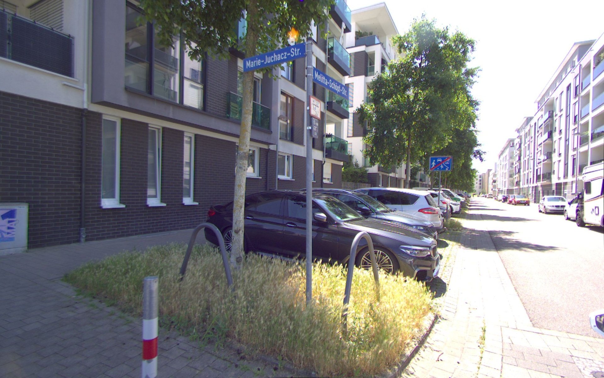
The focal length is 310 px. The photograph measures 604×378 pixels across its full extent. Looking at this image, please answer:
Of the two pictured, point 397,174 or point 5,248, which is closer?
point 5,248

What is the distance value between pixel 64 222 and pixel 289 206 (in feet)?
16.8

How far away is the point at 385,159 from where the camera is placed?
656 inches

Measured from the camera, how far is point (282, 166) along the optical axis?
609 inches

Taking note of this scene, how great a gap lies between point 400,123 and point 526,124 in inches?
2394

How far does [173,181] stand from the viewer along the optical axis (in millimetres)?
9598

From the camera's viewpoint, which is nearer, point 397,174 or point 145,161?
point 145,161

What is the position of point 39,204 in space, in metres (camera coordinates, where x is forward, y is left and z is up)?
(6.57, 5.63, -0.27)

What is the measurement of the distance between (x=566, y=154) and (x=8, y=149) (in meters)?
47.3

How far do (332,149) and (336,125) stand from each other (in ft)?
11.0

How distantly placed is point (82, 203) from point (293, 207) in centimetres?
496

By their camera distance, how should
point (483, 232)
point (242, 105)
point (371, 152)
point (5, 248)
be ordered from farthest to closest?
point (371, 152)
point (483, 232)
point (5, 248)
point (242, 105)

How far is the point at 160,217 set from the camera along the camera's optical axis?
9197mm

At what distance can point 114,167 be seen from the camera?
8.13 m

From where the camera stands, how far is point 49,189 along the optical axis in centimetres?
678

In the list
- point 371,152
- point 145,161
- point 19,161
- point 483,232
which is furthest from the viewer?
point 371,152

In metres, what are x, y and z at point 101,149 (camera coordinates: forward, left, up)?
(7.94, 5.21, 1.02)

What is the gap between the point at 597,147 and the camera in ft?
97.5

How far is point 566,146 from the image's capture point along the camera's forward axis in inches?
1424

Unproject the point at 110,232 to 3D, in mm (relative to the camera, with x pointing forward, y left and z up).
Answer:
(7933, 4970, -1025)

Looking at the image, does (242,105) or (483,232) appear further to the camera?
(483,232)

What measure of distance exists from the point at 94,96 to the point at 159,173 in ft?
8.83

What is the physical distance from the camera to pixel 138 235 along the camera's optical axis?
822cm
